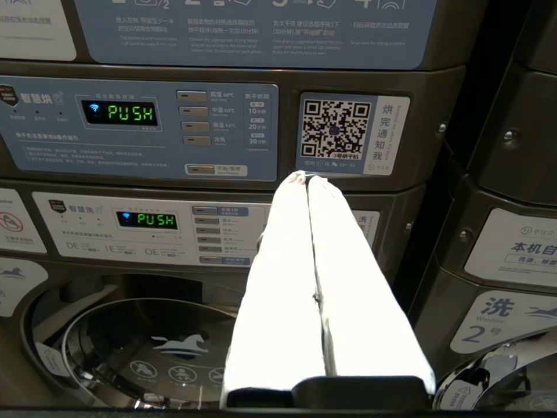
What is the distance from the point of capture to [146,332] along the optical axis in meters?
0.63

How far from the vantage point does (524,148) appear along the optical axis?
1.244 feet

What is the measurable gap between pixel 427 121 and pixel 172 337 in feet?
1.68

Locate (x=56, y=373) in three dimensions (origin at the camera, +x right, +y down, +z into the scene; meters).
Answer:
(-0.415, 0.306, 0.696)

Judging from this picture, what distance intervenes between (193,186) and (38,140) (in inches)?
6.37

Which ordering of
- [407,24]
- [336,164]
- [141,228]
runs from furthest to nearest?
[141,228] → [336,164] → [407,24]

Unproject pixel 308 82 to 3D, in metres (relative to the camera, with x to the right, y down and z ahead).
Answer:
(0.027, -0.111, 0.335)

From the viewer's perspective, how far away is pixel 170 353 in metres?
0.66

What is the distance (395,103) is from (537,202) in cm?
19.6

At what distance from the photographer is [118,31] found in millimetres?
310

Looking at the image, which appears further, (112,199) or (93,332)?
(93,332)

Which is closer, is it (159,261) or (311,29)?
(311,29)

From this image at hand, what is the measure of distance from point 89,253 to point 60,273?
0.07 metres

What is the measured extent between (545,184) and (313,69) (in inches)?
10.52

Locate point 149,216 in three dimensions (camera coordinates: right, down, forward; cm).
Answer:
(-14.9, 0.9, 43.7)

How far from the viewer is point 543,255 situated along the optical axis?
446 mm

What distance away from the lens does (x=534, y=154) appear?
0.38 meters

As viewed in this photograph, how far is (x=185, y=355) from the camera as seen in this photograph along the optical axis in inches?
26.09

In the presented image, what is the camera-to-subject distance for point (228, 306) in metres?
0.56

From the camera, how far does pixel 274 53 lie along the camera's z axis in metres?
0.32

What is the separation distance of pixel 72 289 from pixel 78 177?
0.23m

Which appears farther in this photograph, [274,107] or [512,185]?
[512,185]

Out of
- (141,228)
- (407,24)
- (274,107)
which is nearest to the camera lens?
(407,24)
